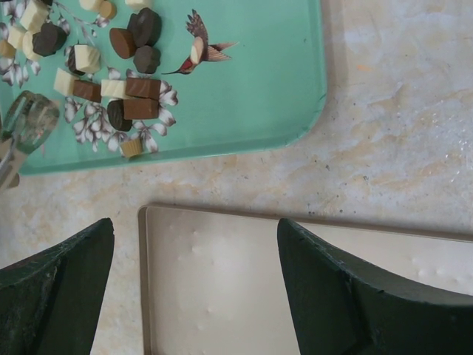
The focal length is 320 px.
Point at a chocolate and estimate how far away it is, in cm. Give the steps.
Pixel: (148, 55)
Edge pixels: (147, 46), (147, 73)
Span in the image = 73 − 46 = 27 px
True span ≈ 2.6 cm
Distance from the camera = focal length × true span / span in the image = 320 × 2.6 / 27 = 30.8 cm
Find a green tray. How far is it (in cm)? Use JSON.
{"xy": [244, 105], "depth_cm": 28.8}
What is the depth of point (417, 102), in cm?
22.5
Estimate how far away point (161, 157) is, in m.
0.334
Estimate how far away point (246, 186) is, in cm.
29.9
